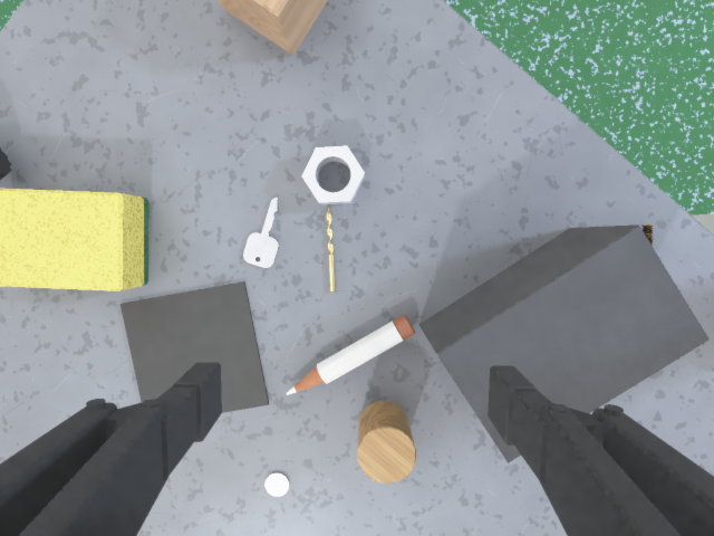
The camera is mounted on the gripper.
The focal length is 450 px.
(1) i need the depth for the box @ (x=568, y=323)
No need to be exact. Say it as you would aloud.
Solution: two hundred fifty-five millimetres
(2) Need depth of the marker @ (x=357, y=354) from the camera. No need to be exact. Say it as you would aloud.
Solution: three hundred thirty millimetres
(3) What depth does the camera see the coin @ (x=277, y=484) at? No need to be exact. Say it as you would aloud.
Solution: three hundred fifty-two millimetres
